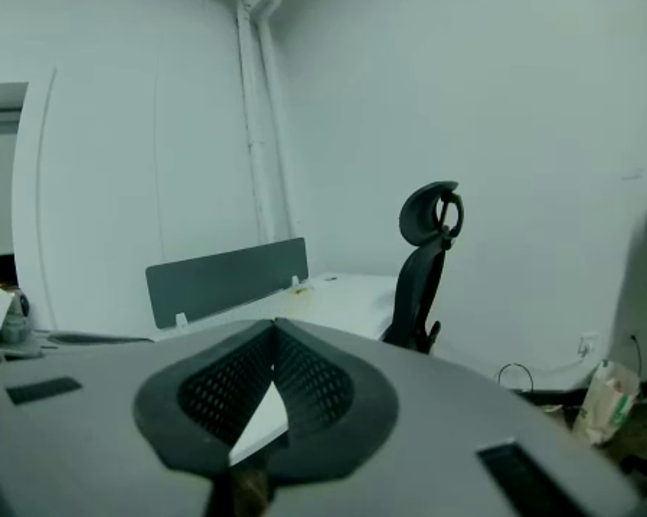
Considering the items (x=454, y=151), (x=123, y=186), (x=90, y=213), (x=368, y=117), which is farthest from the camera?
(x=368, y=117)

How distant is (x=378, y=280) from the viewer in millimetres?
1145

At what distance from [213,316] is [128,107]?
98.7 centimetres

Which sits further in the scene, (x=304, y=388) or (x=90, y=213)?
(x=90, y=213)

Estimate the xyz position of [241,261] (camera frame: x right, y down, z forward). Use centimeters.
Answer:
(-35.2, 2.0, 90.7)

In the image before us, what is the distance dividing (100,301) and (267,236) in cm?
80.2

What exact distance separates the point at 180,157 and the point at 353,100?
96.4cm

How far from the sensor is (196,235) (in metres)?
0.88

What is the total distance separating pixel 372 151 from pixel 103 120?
1.28 meters

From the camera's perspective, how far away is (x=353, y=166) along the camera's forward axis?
112.8cm

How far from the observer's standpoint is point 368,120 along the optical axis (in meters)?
1.02

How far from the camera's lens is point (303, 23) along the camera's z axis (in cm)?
99.9

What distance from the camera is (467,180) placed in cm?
88.4

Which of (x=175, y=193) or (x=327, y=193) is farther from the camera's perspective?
(x=327, y=193)

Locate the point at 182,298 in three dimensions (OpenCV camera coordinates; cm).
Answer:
(-51.4, 17.0, 71.5)

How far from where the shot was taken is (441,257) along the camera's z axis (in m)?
0.83

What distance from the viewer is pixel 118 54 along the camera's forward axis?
434mm

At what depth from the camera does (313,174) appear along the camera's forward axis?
1.25 m

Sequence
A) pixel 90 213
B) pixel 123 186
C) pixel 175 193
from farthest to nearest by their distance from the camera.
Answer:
pixel 175 193, pixel 123 186, pixel 90 213

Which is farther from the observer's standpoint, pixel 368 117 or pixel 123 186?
pixel 368 117

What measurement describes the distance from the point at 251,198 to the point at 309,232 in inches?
15.78

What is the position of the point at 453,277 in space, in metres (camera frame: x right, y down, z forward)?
(0.614, 0.103, 1.016)

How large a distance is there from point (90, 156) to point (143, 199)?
28.5cm
